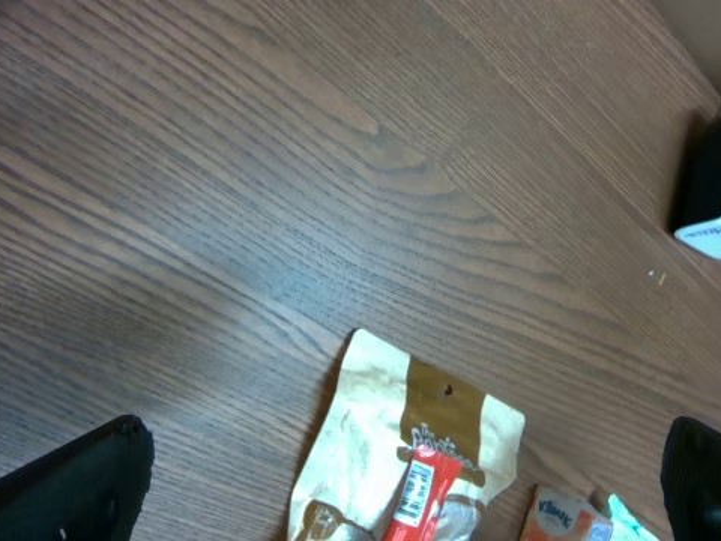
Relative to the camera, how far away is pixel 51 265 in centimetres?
23.1

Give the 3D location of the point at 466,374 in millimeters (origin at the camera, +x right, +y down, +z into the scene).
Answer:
(72, 70, 324)

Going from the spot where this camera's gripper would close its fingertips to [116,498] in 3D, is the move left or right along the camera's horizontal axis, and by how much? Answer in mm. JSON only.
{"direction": "left", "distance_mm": 45}

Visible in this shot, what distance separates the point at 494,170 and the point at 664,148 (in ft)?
0.64

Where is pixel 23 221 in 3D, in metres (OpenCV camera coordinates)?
(-0.148, -0.022, 0.227)

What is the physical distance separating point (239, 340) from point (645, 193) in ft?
1.14

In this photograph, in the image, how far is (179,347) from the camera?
0.831 feet

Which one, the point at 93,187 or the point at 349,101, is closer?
the point at 93,187

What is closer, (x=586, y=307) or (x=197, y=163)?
(x=197, y=163)

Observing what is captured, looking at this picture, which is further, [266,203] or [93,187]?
[266,203]

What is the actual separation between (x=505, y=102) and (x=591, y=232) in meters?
0.12

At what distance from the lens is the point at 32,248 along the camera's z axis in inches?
8.99

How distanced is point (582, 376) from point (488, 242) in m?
0.14

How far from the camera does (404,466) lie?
27.1cm

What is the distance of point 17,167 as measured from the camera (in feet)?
0.74

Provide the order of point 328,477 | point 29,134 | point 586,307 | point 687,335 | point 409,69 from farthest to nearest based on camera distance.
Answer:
1. point 687,335
2. point 586,307
3. point 409,69
4. point 328,477
5. point 29,134

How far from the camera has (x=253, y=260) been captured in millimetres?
267

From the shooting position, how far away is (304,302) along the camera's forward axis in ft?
0.91

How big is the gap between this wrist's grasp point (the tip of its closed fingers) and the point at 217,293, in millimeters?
185

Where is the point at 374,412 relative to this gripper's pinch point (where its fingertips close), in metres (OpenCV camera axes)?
(0.001, 0.045, 0.177)

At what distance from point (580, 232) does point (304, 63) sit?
237 mm

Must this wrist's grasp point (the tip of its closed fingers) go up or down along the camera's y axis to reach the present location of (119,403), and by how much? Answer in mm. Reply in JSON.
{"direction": "down", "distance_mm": 30}

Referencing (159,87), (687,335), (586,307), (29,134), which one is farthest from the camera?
(687,335)

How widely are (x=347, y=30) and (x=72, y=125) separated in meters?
0.15

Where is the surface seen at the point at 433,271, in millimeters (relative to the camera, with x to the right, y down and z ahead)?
(47, 0, 313)

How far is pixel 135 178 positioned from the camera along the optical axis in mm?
244

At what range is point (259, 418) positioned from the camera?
0.885 ft
